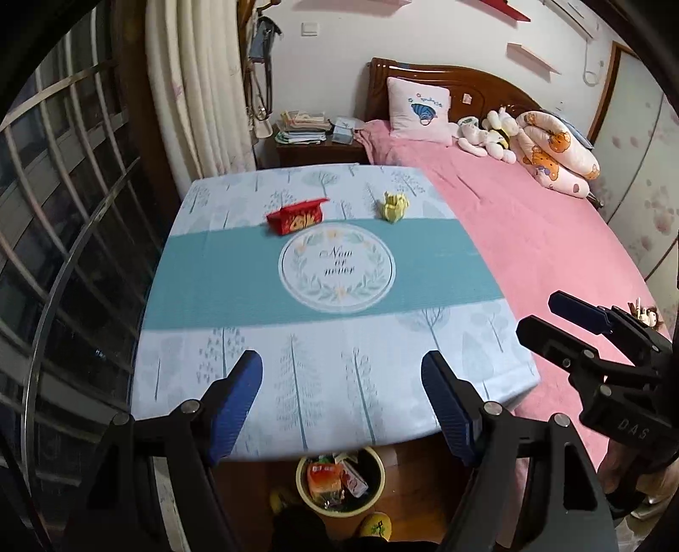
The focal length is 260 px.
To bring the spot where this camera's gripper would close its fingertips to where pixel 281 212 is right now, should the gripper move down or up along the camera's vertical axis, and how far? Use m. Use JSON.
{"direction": "up", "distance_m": 0.174}

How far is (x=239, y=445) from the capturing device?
0.277m

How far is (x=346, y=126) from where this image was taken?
1.189 meters

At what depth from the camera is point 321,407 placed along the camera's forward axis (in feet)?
1.046

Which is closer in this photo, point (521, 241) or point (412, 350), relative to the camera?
point (412, 350)

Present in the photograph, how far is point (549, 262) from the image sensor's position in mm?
733

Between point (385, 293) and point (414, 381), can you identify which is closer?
point (414, 381)

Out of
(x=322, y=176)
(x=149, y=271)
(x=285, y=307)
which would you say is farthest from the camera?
(x=149, y=271)

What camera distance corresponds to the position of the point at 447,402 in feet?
0.296

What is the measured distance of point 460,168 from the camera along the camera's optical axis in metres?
1.033

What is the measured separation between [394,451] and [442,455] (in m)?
0.199

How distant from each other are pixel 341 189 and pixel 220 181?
327 millimetres

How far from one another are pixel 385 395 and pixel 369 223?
0.350 m

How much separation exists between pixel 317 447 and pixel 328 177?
603mm

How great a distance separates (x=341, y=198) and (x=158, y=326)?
0.469 metres

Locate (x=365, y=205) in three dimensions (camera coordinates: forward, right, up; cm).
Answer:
(57.1, 6.2, 18.5)

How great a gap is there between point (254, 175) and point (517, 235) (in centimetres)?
90.8

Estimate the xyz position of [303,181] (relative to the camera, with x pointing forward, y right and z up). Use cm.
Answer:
(62.0, -8.8, 26.7)

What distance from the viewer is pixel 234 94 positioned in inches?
27.75

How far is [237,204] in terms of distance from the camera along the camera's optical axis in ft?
1.817

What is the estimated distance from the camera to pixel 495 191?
0.966 metres

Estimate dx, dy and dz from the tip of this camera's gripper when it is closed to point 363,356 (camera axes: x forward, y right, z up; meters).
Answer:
(0.235, 0.036, -0.064)

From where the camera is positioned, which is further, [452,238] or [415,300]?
[452,238]

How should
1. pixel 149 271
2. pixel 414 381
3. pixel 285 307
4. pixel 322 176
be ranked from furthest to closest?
pixel 149 271
pixel 322 176
pixel 285 307
pixel 414 381

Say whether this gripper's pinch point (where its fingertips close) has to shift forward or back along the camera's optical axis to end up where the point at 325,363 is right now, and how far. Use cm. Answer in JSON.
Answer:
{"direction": "forward", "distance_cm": 22.6}

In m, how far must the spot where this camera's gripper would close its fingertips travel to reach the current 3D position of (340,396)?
0.228

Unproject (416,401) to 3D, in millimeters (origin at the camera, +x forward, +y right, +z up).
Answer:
(328, 109, -158)
